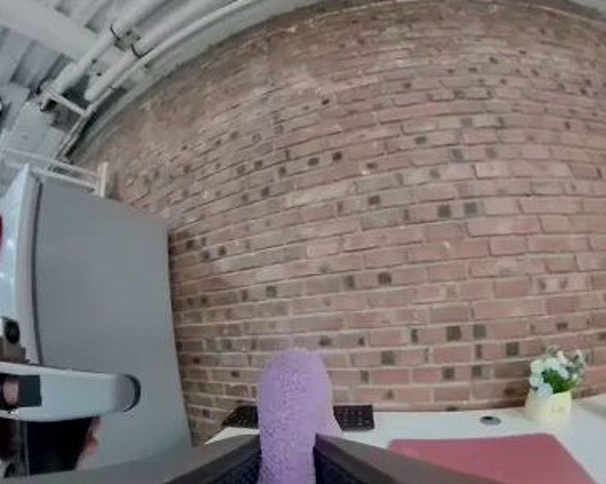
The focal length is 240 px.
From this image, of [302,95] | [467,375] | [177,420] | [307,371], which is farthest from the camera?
[302,95]

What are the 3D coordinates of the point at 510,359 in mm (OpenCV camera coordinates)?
(605, 291, 519)

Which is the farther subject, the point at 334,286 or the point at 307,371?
the point at 334,286

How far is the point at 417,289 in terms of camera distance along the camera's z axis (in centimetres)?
65.1

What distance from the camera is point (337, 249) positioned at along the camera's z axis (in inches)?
29.48

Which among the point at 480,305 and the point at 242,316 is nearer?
the point at 480,305

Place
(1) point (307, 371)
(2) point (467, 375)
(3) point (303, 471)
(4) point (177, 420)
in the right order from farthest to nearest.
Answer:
(4) point (177, 420) > (2) point (467, 375) > (1) point (307, 371) > (3) point (303, 471)

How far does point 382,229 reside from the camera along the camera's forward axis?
2.365 feet

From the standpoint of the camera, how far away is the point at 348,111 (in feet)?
2.767

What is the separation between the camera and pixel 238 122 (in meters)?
0.987

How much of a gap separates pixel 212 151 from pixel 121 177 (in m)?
0.683

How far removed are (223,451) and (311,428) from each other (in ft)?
0.118

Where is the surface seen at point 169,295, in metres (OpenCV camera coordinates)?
(-0.515, 0.185, 0.840)

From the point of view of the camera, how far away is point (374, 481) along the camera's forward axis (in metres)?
0.047

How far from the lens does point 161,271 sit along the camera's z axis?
0.832 m

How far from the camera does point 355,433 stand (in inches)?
18.74

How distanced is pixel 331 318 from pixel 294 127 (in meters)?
0.684

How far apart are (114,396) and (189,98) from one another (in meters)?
1.394

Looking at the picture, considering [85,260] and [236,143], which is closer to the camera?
[85,260]

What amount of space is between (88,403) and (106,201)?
782 millimetres

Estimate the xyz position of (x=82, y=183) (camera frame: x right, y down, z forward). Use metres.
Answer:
(-1.181, -0.402, 1.086)

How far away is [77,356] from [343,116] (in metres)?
1.096

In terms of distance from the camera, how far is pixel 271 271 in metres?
0.800
